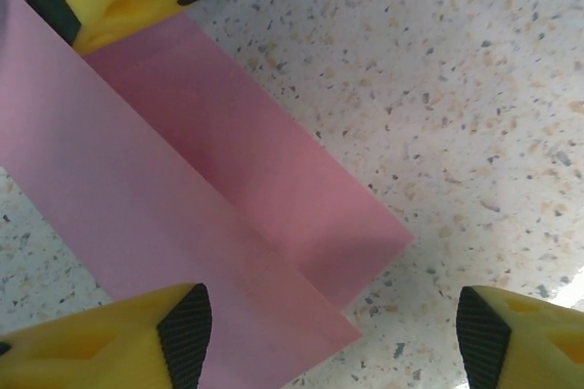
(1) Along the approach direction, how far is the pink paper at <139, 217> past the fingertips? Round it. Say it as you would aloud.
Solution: two inches
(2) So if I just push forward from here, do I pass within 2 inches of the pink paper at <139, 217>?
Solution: no
